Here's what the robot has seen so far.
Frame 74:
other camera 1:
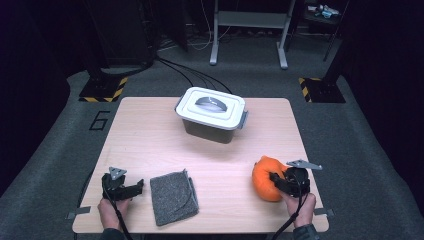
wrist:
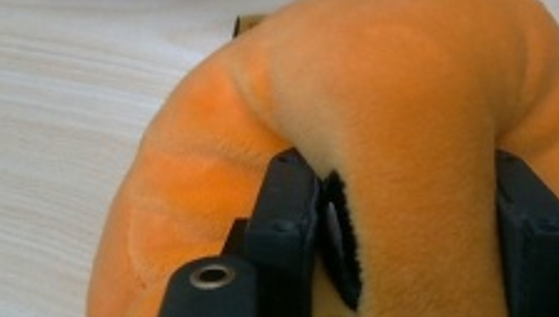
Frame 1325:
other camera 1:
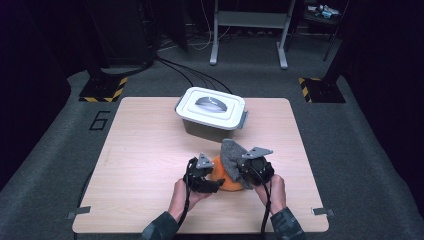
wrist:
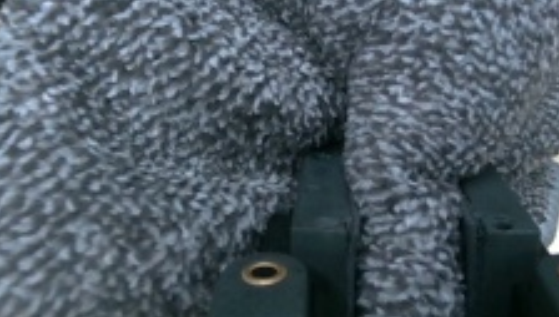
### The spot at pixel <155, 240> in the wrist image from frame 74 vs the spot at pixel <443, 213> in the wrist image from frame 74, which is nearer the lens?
The spot at pixel <443, 213> in the wrist image from frame 74

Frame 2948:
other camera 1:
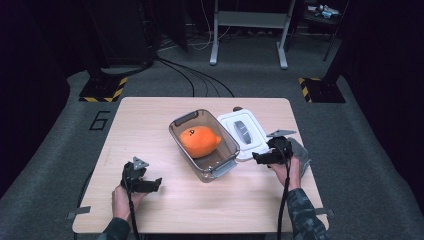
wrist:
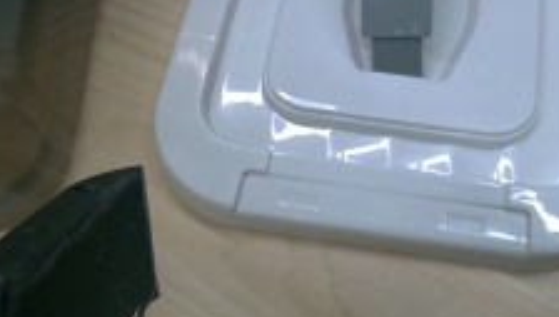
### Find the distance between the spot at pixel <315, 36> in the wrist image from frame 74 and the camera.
About 9.3 centimetres

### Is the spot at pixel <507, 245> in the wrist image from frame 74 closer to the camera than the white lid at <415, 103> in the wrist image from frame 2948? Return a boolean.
True

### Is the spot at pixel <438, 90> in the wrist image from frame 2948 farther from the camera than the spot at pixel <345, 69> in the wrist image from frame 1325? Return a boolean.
True

